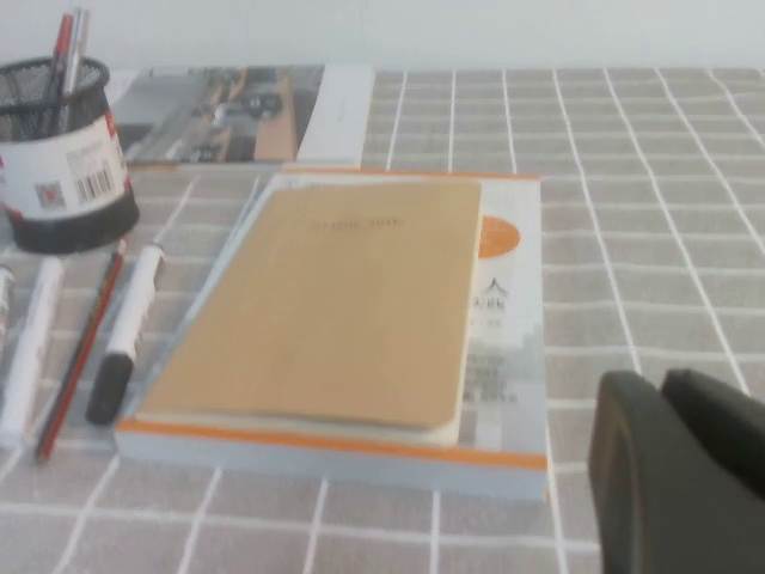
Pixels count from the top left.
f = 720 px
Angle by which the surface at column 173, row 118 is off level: 0°
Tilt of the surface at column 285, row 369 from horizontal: 4°
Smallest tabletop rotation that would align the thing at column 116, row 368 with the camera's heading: 2°
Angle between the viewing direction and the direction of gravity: 55°
